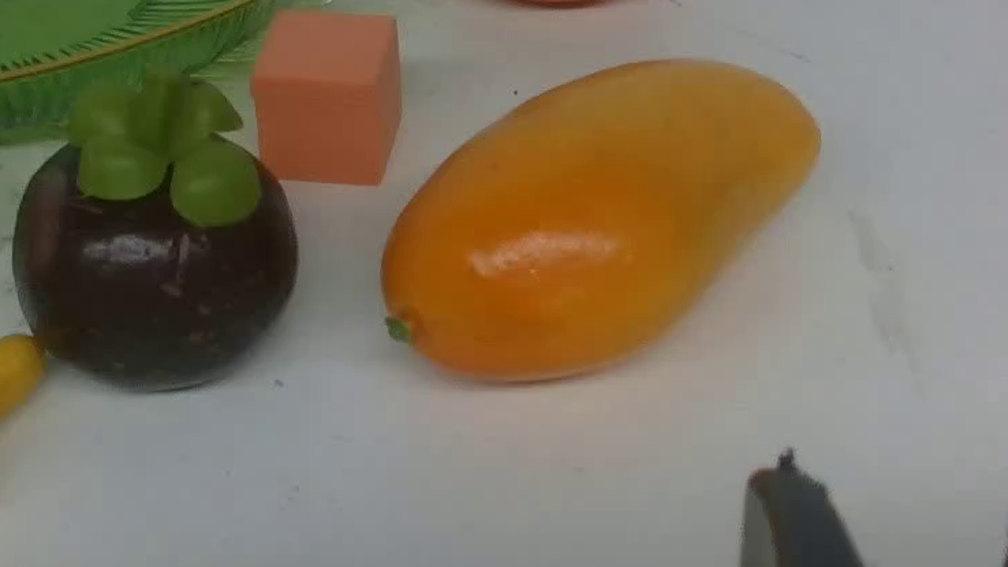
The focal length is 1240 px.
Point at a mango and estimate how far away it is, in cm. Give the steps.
Position in the image: (593, 216)
Edges: (493, 123), (693, 305)
Size in the image = √((693 - 493)² + (305 - 123)²) = 270 px
Physical size ≈ 6.5 cm
Depth = focal length · physical size / size in the image = 1240 · 6.5 / 270 = 29.9 cm
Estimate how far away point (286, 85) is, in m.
0.348
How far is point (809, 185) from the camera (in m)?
0.372
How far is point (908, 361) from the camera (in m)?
0.319
